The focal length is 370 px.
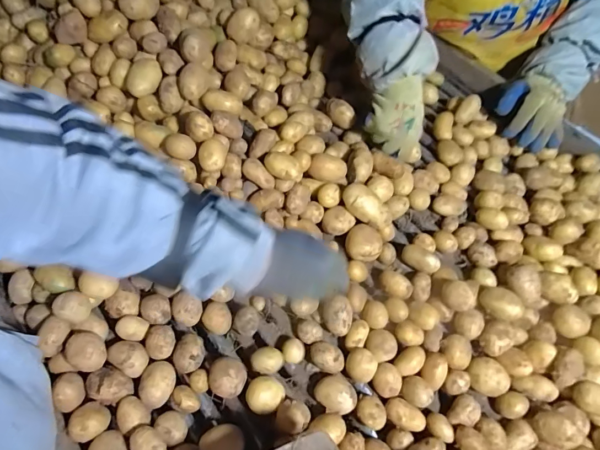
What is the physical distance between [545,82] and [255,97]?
54.6 cm

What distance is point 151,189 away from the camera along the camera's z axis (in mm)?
343

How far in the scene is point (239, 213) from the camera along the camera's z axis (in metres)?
0.390

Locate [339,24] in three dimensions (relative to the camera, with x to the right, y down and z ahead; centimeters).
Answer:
(8.6, -44.7, 84.3)

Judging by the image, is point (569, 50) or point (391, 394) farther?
point (569, 50)

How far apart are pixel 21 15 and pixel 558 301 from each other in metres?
0.979

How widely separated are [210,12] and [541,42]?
664 mm

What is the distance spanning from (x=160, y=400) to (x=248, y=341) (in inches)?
5.45

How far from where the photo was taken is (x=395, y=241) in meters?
0.660

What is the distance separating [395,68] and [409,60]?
31mm

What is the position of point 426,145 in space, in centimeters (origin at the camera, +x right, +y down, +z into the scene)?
(25.3, -16.1, 77.9)

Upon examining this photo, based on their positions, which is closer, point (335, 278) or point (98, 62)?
point (335, 278)

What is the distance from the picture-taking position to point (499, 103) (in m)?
0.740

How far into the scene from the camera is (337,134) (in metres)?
0.751

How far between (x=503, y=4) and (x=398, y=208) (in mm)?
453

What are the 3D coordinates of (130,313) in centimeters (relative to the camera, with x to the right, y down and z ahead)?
(-23.9, 12.5, 50.9)

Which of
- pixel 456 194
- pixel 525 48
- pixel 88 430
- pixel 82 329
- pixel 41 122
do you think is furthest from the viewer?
pixel 525 48

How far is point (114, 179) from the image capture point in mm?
319

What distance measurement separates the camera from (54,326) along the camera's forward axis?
46.0 centimetres

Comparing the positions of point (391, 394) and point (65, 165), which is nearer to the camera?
point (65, 165)

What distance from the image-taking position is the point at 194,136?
1.817ft

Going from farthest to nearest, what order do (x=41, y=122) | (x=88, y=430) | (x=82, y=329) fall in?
(x=82, y=329)
(x=88, y=430)
(x=41, y=122)

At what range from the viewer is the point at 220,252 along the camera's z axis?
0.382 meters
